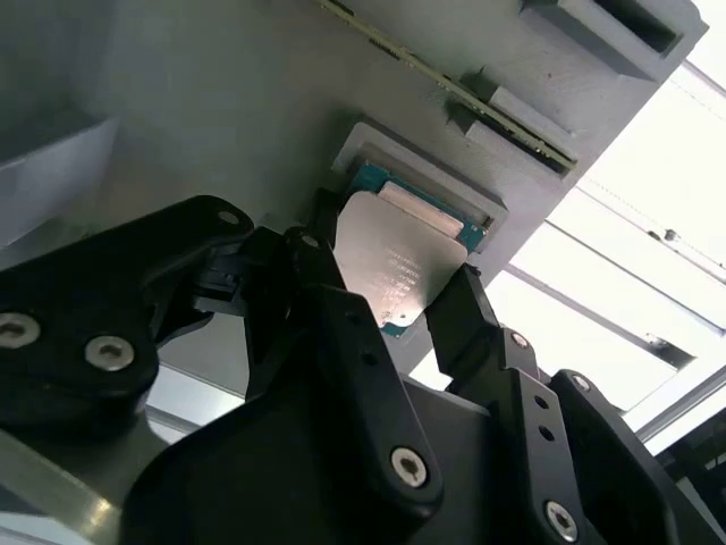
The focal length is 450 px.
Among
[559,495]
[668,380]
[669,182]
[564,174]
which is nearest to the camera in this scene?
[559,495]

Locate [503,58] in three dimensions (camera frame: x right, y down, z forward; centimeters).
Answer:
(4.2, -6.3, 13.2)

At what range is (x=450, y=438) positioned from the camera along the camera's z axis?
3.14 inches

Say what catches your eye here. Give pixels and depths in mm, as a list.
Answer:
- cpu (395, 267): 143 mm

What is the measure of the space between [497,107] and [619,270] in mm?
98

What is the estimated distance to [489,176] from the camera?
148 mm

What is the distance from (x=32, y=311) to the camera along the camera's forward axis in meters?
0.06

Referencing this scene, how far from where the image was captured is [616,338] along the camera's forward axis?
19.3 centimetres

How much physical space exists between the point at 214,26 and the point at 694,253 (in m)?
0.19

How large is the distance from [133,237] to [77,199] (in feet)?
0.29

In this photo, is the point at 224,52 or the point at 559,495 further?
the point at 224,52

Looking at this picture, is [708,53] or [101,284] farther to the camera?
[708,53]

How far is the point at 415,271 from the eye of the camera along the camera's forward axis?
144 millimetres

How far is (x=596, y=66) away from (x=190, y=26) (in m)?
0.12

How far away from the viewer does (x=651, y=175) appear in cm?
15.6

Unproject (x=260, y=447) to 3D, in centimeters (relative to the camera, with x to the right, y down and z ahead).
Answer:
(-1.4, 2.5, 6.4)

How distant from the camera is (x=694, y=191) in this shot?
15.9 centimetres

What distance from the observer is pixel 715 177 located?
0.512ft
